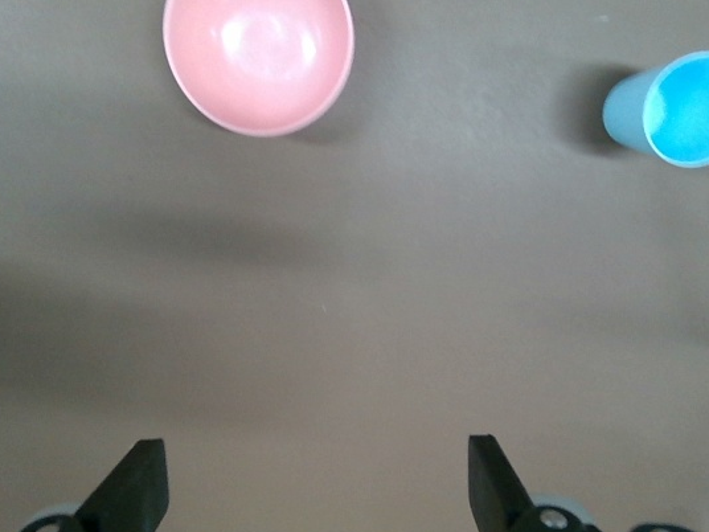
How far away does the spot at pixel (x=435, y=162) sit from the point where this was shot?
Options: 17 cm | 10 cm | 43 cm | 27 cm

43 cm

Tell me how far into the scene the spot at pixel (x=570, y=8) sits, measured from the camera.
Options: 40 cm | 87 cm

40 cm

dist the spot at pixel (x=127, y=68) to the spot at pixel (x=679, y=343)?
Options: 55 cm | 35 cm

55 cm

